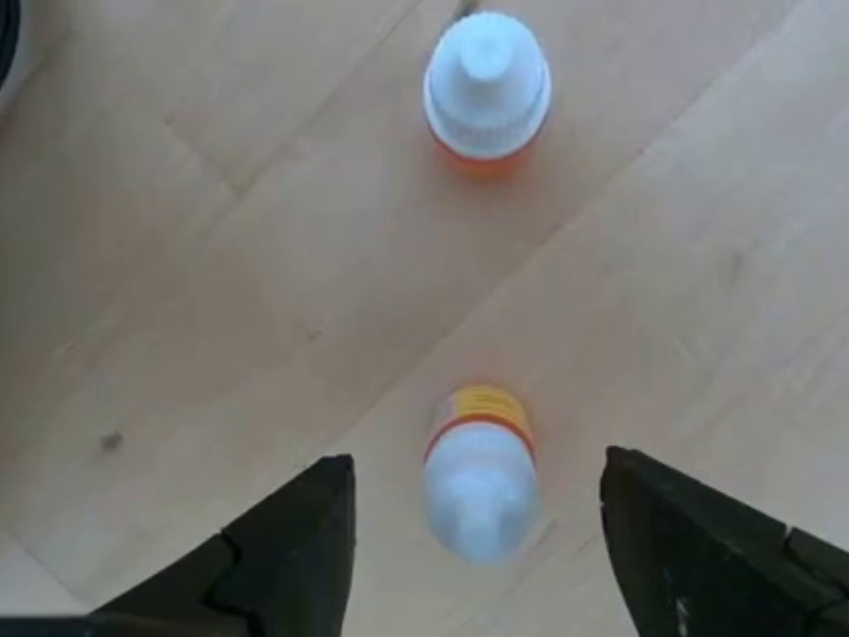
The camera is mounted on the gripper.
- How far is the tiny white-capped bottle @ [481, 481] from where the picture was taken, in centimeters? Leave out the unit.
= 9.9
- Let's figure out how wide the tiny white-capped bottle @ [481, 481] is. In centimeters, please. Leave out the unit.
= 1.7
